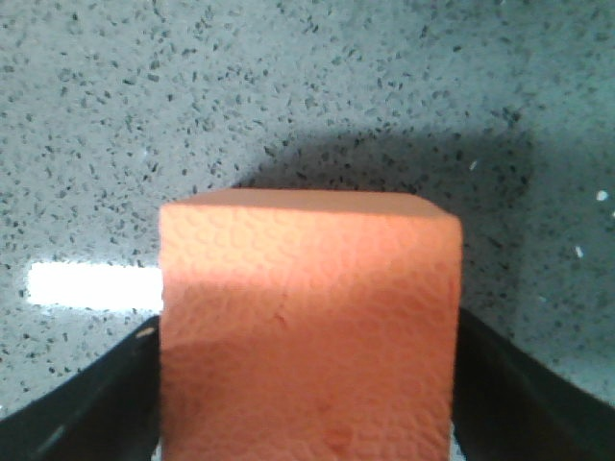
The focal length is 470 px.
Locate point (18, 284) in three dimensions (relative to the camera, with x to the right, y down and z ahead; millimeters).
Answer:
(-98, 22, 164)

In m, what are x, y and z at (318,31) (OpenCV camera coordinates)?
(0.004, -0.059, 0.150)

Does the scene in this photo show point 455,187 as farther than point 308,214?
Yes

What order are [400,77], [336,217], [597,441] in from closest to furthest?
[597,441], [336,217], [400,77]

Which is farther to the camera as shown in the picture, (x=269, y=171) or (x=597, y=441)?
(x=269, y=171)

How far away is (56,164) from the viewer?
15.9cm

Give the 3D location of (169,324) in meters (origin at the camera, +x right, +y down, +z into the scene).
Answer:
(-0.027, 0.021, 0.097)

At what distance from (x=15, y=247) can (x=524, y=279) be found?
0.170 meters

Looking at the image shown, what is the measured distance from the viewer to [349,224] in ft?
0.307

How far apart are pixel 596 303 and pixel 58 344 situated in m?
0.181

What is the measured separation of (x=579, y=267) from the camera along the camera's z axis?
15.3cm

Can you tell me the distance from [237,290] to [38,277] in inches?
4.05

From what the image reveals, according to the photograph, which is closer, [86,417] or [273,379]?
[86,417]

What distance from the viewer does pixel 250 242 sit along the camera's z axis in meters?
0.095

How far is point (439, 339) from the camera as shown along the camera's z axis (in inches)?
3.72

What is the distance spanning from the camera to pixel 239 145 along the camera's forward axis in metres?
0.155

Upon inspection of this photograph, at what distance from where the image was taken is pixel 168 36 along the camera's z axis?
0.500 feet

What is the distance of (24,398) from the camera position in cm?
16.8

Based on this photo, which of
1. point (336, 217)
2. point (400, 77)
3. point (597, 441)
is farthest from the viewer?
point (400, 77)

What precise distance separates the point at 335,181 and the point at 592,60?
8.7cm

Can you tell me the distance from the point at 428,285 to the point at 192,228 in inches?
1.90

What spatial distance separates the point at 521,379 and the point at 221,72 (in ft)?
0.399

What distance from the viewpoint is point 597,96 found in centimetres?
14.8
